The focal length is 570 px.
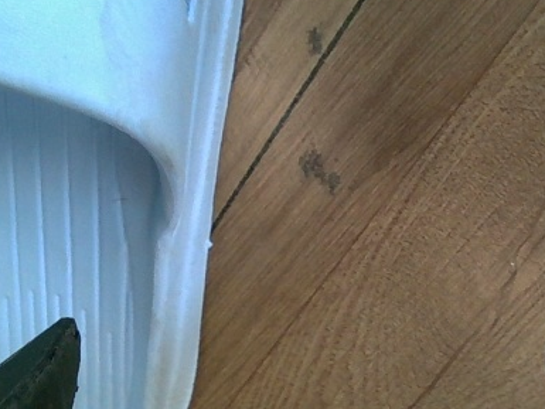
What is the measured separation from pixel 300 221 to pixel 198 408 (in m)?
0.071

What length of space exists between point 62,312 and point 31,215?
0.029m

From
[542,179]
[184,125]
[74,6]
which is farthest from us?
[542,179]

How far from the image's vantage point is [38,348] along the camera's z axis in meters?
0.086

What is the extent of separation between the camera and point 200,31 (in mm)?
123

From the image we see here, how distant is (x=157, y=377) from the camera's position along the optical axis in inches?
5.77

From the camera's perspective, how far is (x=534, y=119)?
141mm

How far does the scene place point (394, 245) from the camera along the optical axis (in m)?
0.155

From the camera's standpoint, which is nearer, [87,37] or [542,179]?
[87,37]

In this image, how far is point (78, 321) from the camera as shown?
0.158m

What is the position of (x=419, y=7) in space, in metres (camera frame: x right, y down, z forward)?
(0.036, -0.048, 0.137)

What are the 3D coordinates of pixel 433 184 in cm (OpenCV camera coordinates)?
(4.2, -0.5, 14.9)

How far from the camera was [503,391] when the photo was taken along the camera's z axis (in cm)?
16.2

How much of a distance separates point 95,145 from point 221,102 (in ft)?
0.115

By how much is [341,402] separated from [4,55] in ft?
0.437

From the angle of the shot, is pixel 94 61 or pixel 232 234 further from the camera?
pixel 232 234

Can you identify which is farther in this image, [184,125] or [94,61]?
[184,125]

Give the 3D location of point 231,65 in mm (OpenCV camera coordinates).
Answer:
(-10, -35, 143)

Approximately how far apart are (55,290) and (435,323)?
0.355 ft

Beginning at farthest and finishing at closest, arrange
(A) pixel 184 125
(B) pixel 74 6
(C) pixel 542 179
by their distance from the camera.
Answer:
1. (C) pixel 542 179
2. (A) pixel 184 125
3. (B) pixel 74 6

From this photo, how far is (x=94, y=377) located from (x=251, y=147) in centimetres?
7.8

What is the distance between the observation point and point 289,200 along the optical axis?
15.5 centimetres

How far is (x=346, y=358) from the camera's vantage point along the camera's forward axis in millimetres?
166
